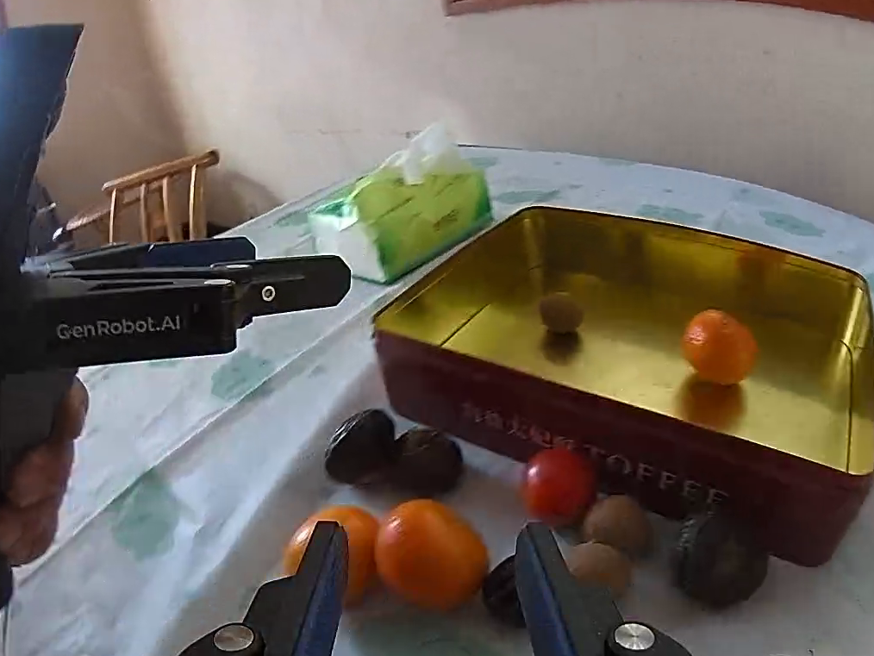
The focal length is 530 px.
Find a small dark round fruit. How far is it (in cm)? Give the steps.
Location: (362, 451)
Edges: (356, 413), (362, 483)
Size in the image = sqrt((362 - 356)**2 + (483 - 413)**2) = 70 px
Actual size ~ 3.1 cm
Distance = focal length * actual size / size in the image = 530 * 3.1 / 70 = 23.5 cm
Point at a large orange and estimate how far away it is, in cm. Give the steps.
Location: (429, 555)
Edges: (384, 520), (475, 592)
Size in the image = sqrt((475 - 384)**2 + (592 - 520)**2) = 116 px
Actual size ~ 4.0 cm
Distance = focal length * actual size / size in the image = 530 * 4.0 / 116 = 18.3 cm
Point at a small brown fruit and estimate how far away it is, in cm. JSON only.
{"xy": [615, 521], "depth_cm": 18.0}
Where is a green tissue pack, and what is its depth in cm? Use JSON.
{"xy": [410, 209], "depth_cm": 38.9}
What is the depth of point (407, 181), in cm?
39.4
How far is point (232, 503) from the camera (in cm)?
24.5
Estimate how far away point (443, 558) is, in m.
0.169
